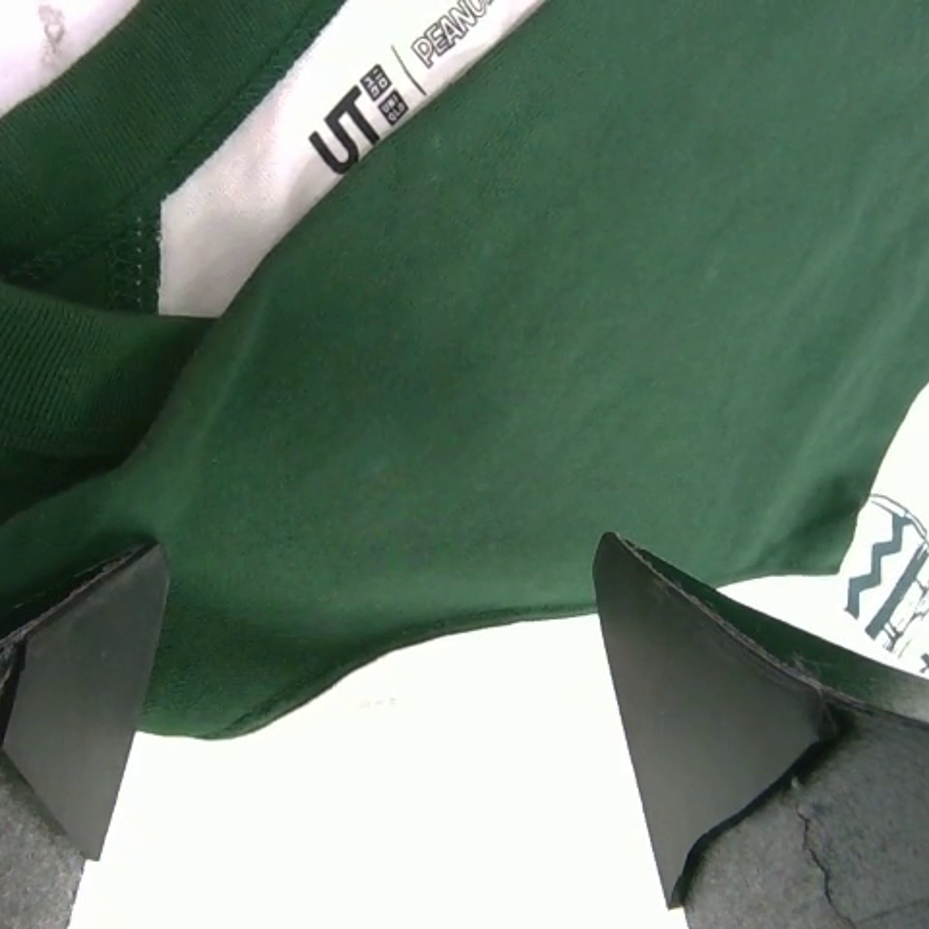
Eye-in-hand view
In the gripper's forward direction, the gap from the tips to the green fabric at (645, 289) measures 7.8 cm.
The lateral move that lines the hand up with the green fabric is 6.9 cm to the right.
